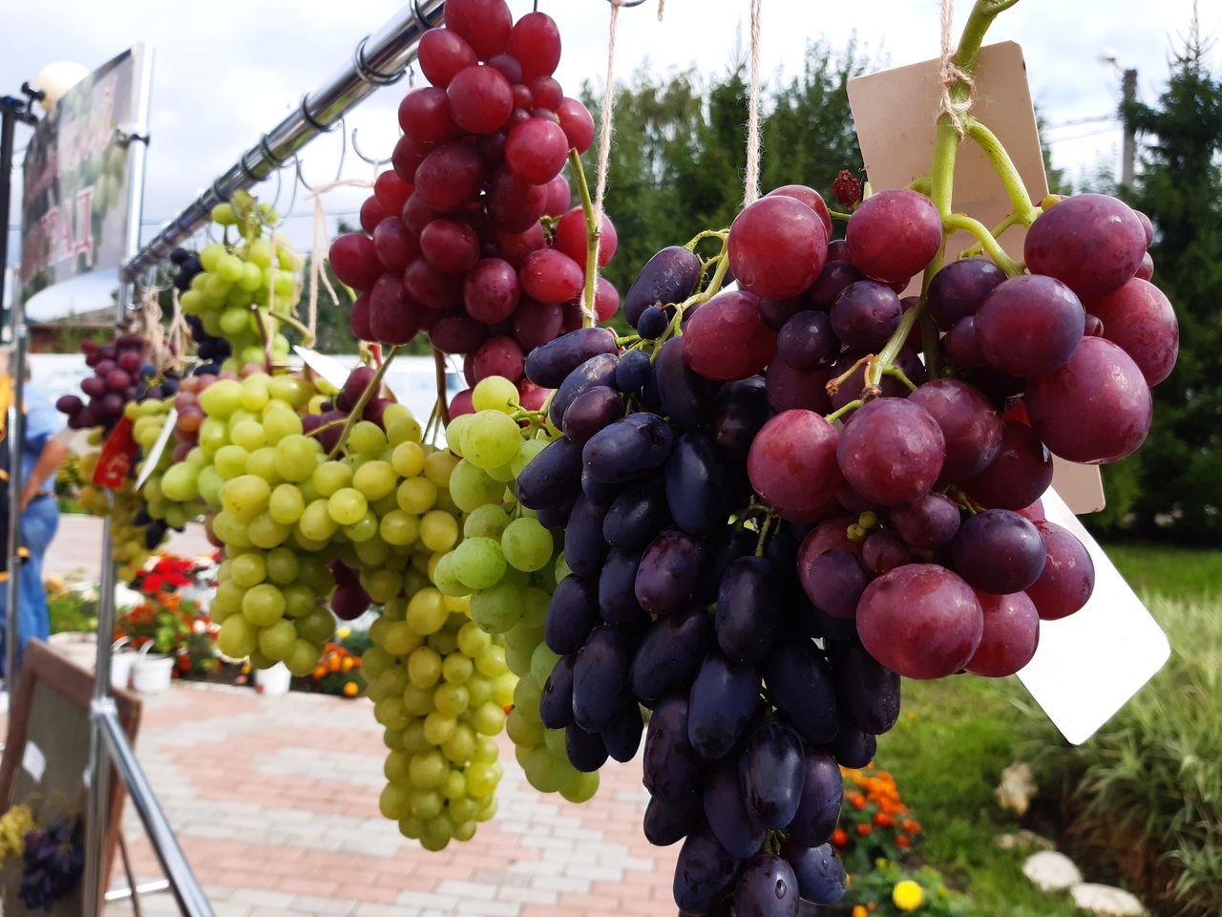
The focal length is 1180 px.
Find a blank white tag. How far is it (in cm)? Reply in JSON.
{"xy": [1094, 647], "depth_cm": 32.2}
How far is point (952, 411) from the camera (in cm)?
26.1
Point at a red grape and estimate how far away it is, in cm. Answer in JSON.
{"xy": [920, 621], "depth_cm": 25.2}
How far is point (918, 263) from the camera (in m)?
0.276
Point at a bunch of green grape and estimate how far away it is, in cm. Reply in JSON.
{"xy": [511, 571], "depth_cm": 38.8}
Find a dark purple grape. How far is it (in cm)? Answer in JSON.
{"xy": [771, 774], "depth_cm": 28.8}
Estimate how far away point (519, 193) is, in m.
0.432
